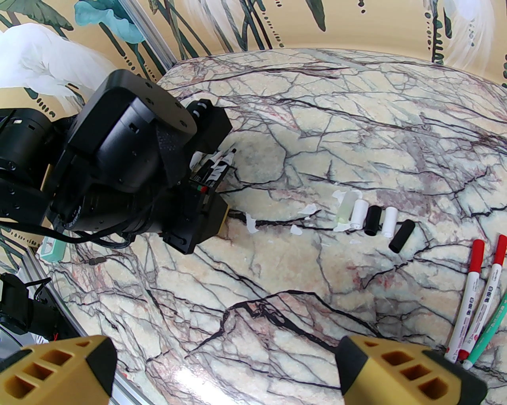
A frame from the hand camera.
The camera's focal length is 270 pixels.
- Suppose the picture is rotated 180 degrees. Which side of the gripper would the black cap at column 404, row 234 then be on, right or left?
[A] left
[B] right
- [A] left
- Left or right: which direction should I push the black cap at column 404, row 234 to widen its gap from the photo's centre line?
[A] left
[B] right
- [B] right
